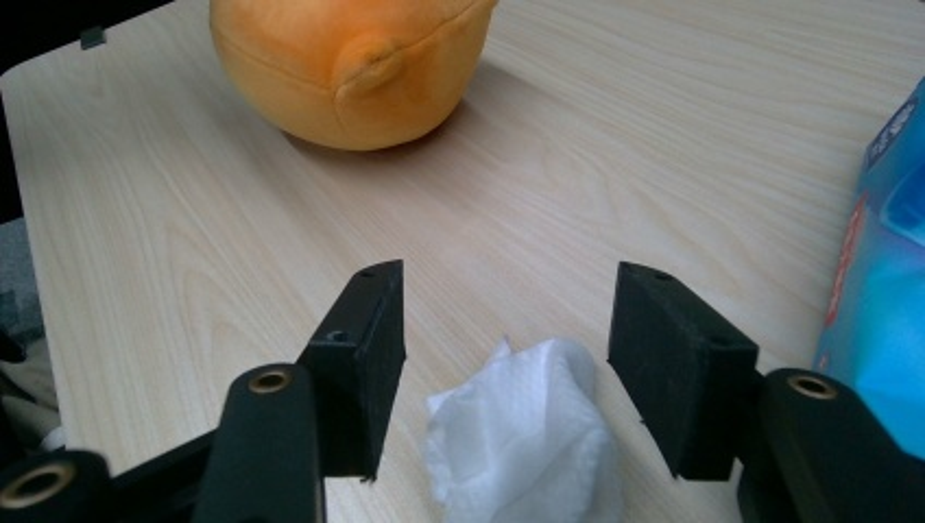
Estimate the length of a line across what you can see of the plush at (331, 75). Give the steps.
Real span: about 11.8 cm
Edges: (227, 75), (472, 75)
Apparent span = 472 - 227 = 245 px
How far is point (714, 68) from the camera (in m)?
0.273
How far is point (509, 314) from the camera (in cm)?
19.2
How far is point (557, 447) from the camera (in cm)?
12.6
